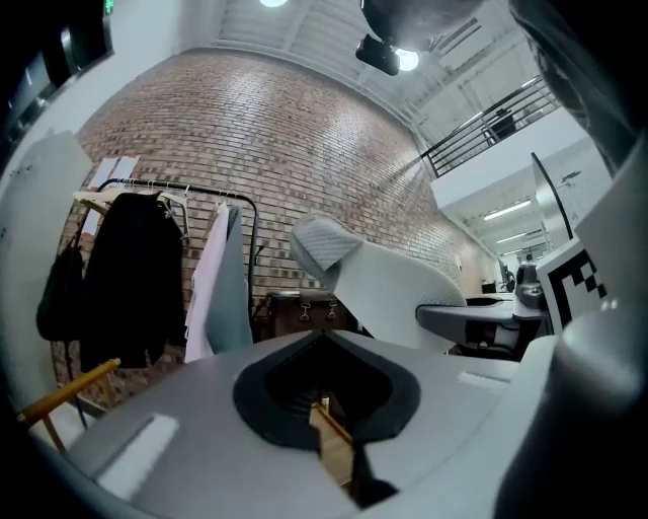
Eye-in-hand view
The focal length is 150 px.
(1) Estimate the camera's range to the slipper @ <391, 289>.
A. 0.19 m
B. 0.09 m
Solution: A
(2) Tell me how far into the scene pixel <324, 178> sits, measured from the camera.
A. 0.66 m
B. 0.35 m
C. 1.28 m
Solution: C
(3) Say which is more distant from the camera: pixel <370, 122> or pixel <211, 141>.
A. pixel <211, 141>
B. pixel <370, 122>
Solution: B
(4) closest to cam between pixel <455, 219> and pixel <348, 213>?
A. pixel <348, 213>
B. pixel <455, 219>
Solution: A
(5) Find the depth of pixel <460, 263>.
A. 2.53 m
B. 4.03 m
C. 1.59 m
Solution: A
(6) Say the depth of pixel <427, 174>.
A. 5.70 m
B. 2.76 m
Solution: B
